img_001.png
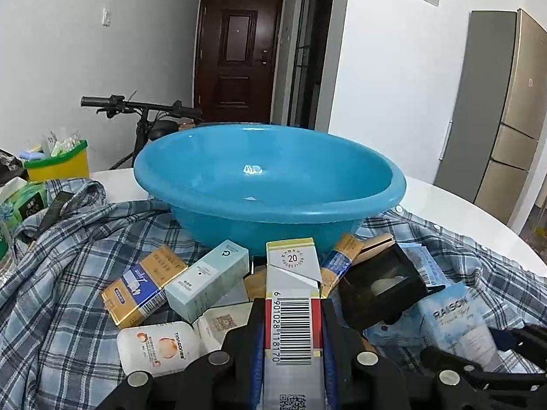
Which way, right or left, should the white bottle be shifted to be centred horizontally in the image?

right

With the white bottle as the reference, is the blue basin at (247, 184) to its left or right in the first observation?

right

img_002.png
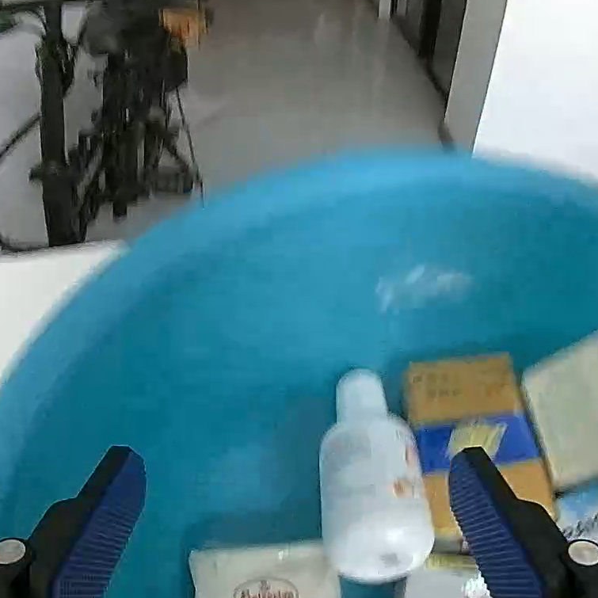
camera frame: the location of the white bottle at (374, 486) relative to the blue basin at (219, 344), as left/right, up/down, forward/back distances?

right 2 inches, down 2 inches and back 1 inch

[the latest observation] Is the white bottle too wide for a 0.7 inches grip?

yes

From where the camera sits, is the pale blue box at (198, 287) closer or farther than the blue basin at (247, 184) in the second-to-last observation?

closer

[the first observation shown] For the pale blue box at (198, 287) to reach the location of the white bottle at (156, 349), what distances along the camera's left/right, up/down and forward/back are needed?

left 1 inch, down 1 inch and back 2 inches

